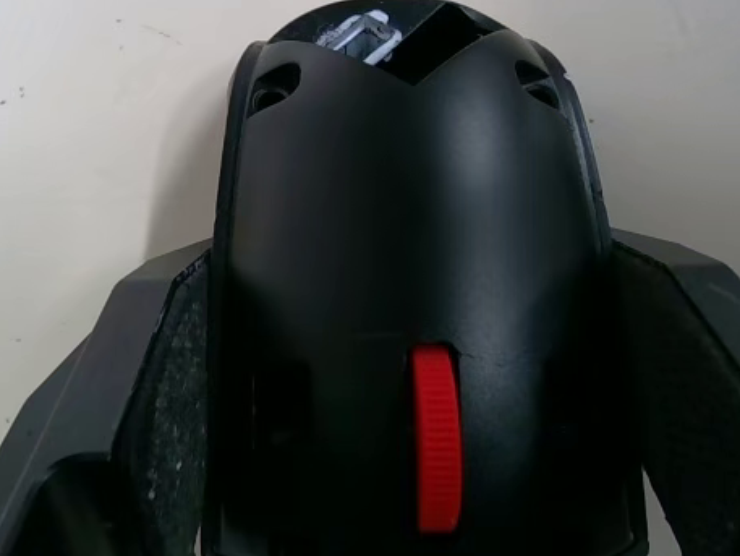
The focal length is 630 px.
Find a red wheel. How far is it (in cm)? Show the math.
Position in the image: (434, 457)
Opposite edges: (435, 345), (442, 531)
Apparent size = √((442 - 435)² + (531 - 345)²) = 186 px
Real size ≈ 2.0 cm
Depth = focal length × real size / apparent size = 630 × 2.0 / 186 = 6.8 cm
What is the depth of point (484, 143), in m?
0.090
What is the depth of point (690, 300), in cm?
6.8
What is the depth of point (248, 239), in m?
0.087
